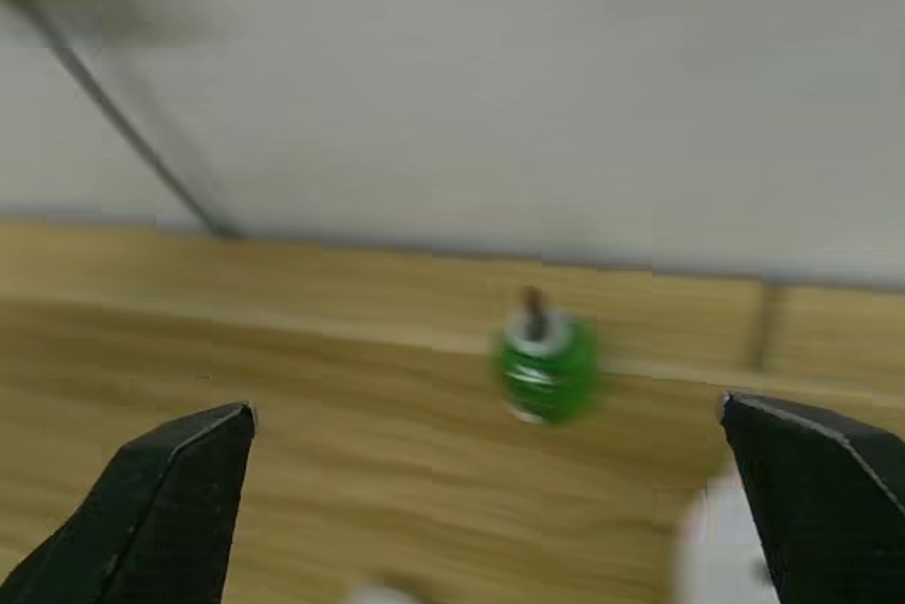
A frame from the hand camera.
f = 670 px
[request] How broad is the small green liquid bottle in millimeters?
[reply] 47 millimetres
[request] Quick one: depth of the small green liquid bottle in millimeters?
[reply] 266 millimetres
